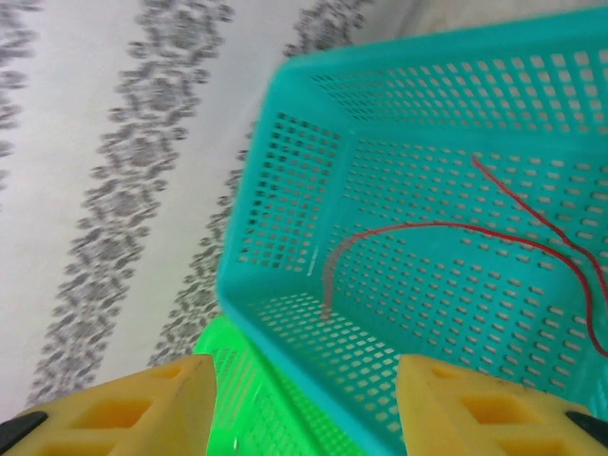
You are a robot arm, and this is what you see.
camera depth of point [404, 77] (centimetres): 28
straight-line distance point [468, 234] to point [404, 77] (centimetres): 14
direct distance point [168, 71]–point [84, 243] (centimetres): 20
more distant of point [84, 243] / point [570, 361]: point [84, 243]
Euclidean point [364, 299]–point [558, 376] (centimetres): 17
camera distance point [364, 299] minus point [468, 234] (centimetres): 7
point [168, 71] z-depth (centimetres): 34
